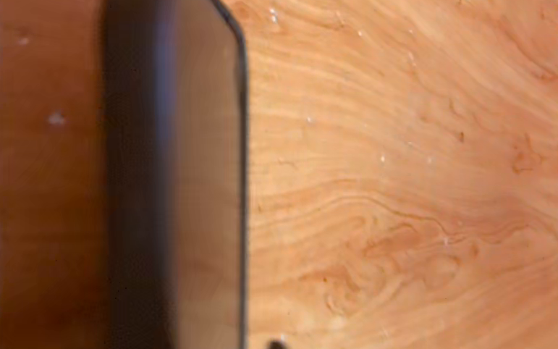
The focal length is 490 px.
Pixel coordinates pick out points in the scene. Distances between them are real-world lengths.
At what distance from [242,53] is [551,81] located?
41.8 centimetres

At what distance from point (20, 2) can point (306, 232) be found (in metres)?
0.12

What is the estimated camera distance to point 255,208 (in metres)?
0.15

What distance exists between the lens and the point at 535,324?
0.42 metres

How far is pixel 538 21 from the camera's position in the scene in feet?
1.49

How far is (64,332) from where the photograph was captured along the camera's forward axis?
0.340 ft

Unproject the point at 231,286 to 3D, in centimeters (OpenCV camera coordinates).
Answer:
(-1.4, 2.7, 13.8)

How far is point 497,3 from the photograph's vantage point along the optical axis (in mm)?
358

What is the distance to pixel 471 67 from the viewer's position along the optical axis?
0.31 metres

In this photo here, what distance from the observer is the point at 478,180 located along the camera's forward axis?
32.1cm

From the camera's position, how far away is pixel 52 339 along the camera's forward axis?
10.1 cm

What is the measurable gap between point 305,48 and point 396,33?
0.08 metres

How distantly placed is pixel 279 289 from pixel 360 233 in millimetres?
53

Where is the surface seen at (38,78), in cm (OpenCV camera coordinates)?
(-5.1, -1.9, 9.4)

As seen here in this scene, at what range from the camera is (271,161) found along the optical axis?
160 mm

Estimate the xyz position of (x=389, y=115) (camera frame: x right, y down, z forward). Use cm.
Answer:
(4.6, -2.6, 22.7)
